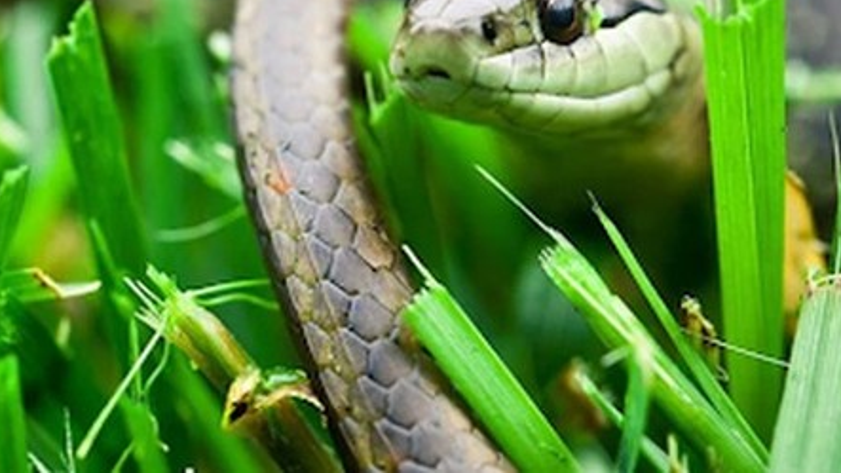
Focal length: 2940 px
[request] The blade of grass at (748, 192) — how wide is it in reality? Answer in a sentence.
[reply] A gripper closing on the blade of grass at (748, 192) needs an opening of about 0.4 cm.
[request] Tell me the distance from the viewpoint to the blade of grass at (748, 192). Answer in a sentence.
[reply] The range from the camera to the blade of grass at (748, 192) is 18.0 cm.
